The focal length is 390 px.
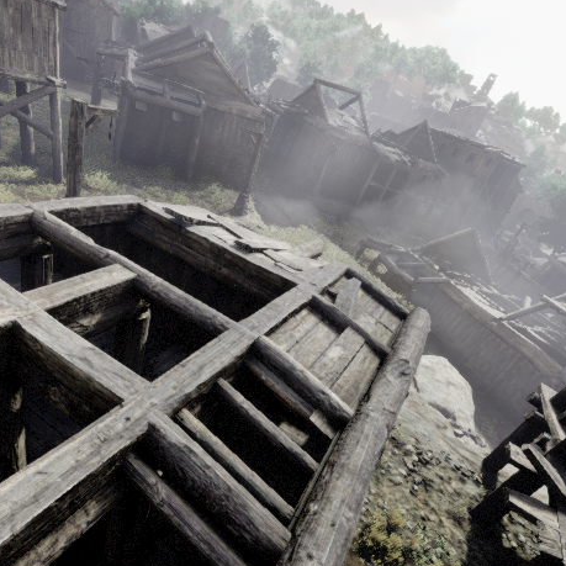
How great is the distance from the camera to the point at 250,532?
340 centimetres

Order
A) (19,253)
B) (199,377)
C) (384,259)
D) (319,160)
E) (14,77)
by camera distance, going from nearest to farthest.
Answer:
(199,377), (19,253), (14,77), (384,259), (319,160)

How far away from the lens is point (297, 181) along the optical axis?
39.6 meters

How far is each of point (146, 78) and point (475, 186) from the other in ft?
122

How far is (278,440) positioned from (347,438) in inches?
33.6

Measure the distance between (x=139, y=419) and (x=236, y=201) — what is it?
22.5 m

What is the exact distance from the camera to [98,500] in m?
3.29

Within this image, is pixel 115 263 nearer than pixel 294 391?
No

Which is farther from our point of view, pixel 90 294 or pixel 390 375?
pixel 390 375

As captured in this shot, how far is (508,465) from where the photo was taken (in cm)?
1265

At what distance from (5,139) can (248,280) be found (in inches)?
899

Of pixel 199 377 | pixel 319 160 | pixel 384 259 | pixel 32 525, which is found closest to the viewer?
pixel 32 525

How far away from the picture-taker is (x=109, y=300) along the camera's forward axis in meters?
5.71

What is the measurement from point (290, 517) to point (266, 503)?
0.91ft

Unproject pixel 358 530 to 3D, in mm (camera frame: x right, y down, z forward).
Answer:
(1492, 4946, 7517)

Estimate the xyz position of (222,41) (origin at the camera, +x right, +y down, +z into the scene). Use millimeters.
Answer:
(-9803, -37618, 65840)

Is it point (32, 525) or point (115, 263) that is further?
point (115, 263)

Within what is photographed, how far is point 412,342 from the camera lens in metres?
7.34

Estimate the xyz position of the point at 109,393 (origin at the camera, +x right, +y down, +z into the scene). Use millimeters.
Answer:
(-1828, 1168, 3917)

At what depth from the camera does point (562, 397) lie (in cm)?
947

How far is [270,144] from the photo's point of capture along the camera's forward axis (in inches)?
1613

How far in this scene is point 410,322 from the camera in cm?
826

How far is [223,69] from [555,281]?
35.5 metres
